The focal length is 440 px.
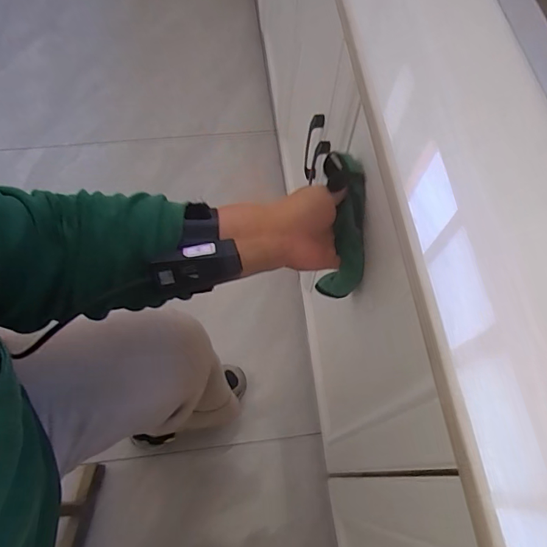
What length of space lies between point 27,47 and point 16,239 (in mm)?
1149

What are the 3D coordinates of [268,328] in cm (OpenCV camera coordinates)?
(-1.1, 11.7, 93.0)

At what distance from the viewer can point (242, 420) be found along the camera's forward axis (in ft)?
2.920

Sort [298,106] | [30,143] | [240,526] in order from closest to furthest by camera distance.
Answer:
[240,526]
[30,143]
[298,106]

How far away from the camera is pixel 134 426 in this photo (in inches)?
19.96

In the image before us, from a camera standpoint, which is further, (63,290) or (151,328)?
(151,328)

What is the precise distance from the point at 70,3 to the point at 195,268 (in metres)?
1.303

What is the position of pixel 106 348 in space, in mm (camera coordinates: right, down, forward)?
(-187, 84, 491)

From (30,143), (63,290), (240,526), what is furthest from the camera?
(30,143)

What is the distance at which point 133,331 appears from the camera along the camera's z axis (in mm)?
502

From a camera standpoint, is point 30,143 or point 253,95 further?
point 253,95

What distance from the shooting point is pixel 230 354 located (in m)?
0.936

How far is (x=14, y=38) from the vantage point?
3.906 feet

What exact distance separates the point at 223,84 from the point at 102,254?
1.050 metres

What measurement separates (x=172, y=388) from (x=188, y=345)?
0.172 feet

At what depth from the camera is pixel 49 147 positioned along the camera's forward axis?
1063 millimetres

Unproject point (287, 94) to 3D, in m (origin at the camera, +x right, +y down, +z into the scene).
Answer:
(0.046, -0.570, 1.385)

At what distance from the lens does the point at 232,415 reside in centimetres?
74.0

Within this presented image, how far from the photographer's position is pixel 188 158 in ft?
3.631

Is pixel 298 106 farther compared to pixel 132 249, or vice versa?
pixel 298 106

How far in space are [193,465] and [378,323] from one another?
0.451 metres

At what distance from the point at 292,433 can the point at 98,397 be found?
48.3cm

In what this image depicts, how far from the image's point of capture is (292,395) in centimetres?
90.0
